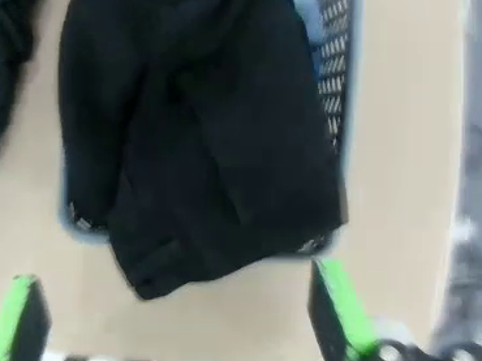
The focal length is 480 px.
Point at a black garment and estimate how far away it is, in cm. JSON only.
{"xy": [201, 158], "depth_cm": 29.6}
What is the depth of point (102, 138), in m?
0.335
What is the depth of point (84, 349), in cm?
49.4
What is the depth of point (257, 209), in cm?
30.8
